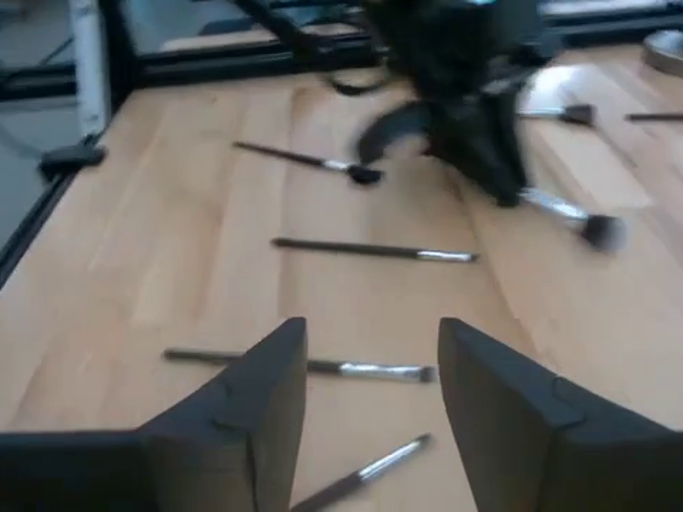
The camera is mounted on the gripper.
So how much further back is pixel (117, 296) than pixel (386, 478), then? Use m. 0.095 m behind.
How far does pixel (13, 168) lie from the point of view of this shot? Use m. 0.450 m.
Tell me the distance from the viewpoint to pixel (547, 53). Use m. Roughly 0.307 m from the viewpoint.
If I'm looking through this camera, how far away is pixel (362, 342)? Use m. About 0.261 m from the camera.
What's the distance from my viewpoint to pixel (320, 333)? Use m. Its depth is about 0.267 m.
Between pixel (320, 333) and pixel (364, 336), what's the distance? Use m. Roughly 0.026 m in a straight line.
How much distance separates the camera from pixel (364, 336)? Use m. Pixel (364, 336) sits about 0.263 m away.
